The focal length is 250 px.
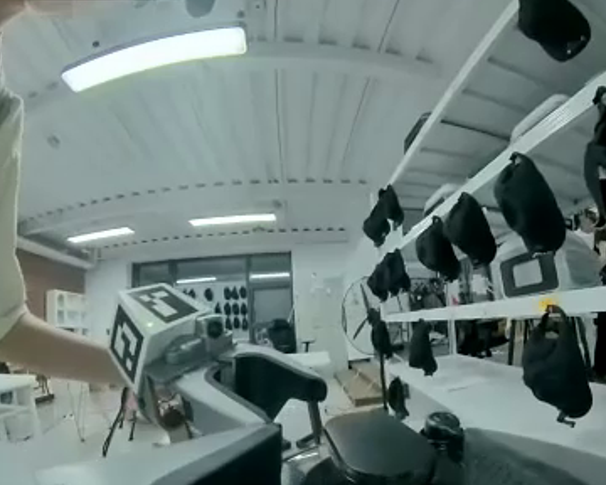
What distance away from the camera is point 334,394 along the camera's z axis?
303.7cm

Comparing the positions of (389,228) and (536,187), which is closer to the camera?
(536,187)

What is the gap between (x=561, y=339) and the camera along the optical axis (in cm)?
32.6

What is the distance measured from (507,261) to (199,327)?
97.1 centimetres

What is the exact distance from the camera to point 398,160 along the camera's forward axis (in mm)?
3027

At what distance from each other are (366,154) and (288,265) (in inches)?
104.00

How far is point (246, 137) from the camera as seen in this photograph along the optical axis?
2713mm

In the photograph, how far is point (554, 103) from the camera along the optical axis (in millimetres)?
540

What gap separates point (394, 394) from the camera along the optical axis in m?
1.304

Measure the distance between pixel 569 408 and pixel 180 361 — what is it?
2.303 ft

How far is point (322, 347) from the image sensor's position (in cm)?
420.7

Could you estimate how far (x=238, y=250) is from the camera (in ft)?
16.254

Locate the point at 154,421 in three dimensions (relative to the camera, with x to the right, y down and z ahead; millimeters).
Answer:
(-139, 142, 179)

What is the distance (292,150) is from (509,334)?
9.367 ft

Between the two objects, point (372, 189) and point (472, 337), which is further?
point (372, 189)

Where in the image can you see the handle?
(377, 467)

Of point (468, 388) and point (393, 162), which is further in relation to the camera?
point (393, 162)

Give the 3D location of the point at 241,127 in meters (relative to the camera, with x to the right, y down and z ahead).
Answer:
(-0.619, -1.131, 2.565)
